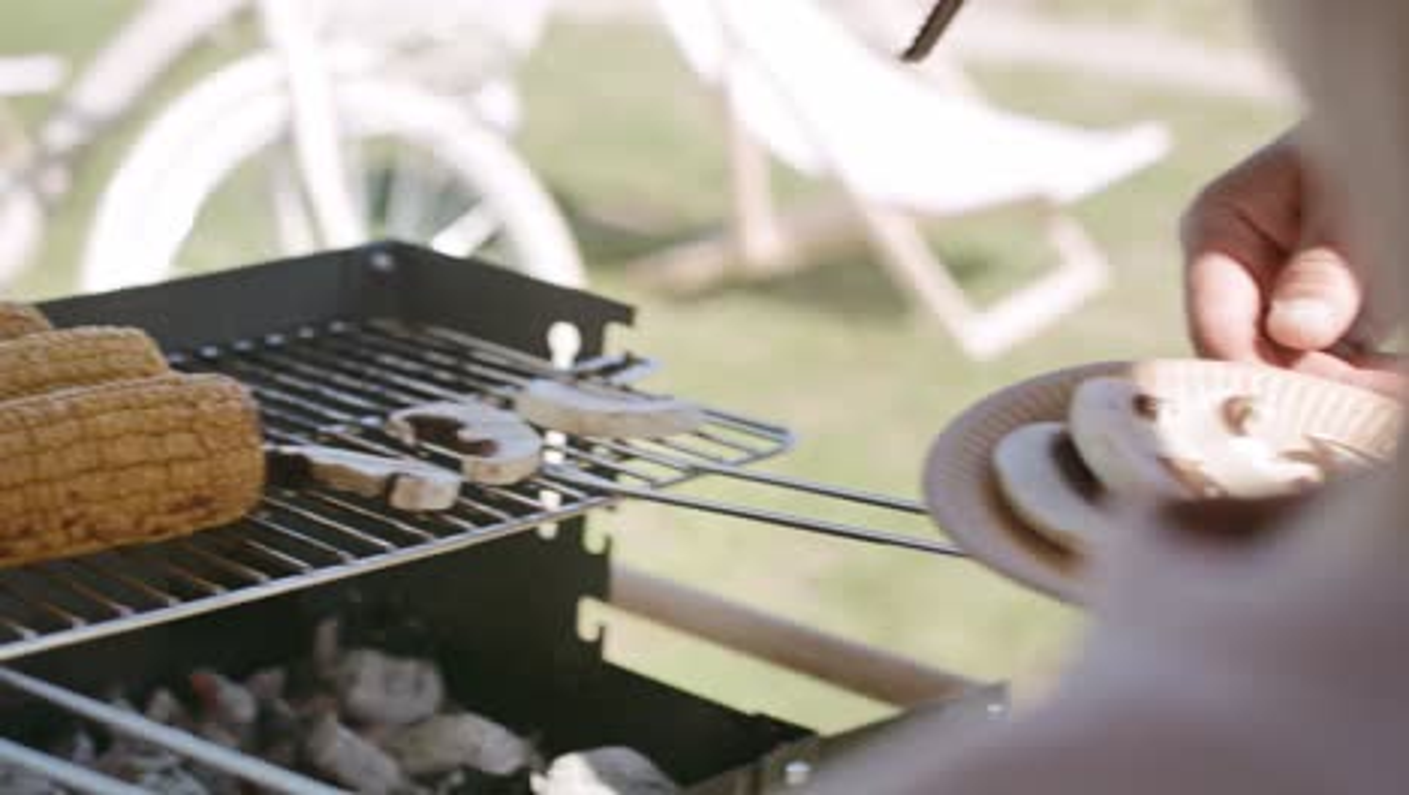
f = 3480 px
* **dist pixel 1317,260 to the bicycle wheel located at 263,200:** 278 centimeters
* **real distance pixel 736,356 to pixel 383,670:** 311 centimeters
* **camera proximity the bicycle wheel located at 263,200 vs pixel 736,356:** the bicycle wheel located at 263,200
